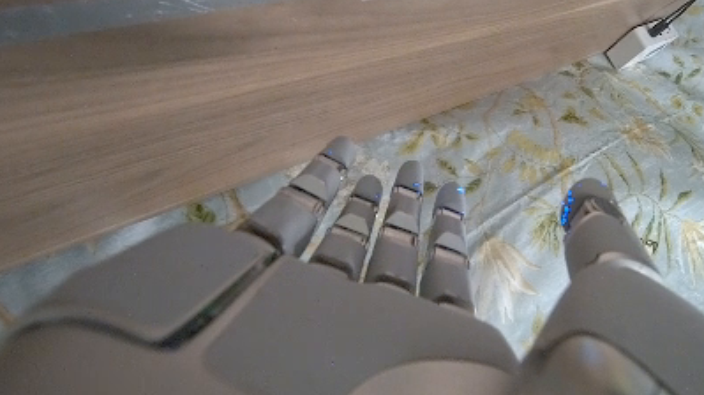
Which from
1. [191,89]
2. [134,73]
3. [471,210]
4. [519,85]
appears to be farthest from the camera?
[519,85]

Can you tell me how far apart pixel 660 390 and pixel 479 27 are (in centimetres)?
39.7

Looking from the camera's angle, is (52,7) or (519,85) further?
(519,85)

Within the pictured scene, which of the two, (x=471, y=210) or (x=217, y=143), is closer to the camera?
(x=217, y=143)

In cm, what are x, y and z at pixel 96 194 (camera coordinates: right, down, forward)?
(-19.4, -0.2, 35.1)

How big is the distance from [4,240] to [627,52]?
0.92m

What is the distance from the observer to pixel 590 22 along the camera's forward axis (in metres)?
0.52

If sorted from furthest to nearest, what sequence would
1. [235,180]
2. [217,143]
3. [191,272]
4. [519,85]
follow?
[519,85], [235,180], [217,143], [191,272]

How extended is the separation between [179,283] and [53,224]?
35.9 cm

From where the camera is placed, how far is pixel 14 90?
23.1cm

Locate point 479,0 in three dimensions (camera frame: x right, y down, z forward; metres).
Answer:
(0.117, -0.167, 0.341)

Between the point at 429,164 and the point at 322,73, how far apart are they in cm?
23.2

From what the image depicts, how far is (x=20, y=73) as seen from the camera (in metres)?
0.22

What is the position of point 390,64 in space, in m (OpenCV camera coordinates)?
(0.039, -0.118, 0.373)

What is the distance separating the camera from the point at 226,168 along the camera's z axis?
1.351 ft

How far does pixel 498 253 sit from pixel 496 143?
0.496ft

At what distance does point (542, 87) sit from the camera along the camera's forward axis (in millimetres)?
622

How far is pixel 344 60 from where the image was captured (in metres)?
0.33

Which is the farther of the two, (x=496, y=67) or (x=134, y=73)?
(x=496, y=67)

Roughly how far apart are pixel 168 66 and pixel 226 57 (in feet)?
0.11

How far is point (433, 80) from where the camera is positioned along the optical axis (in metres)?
0.45

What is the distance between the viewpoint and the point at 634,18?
61.1 centimetres

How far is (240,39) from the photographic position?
263mm
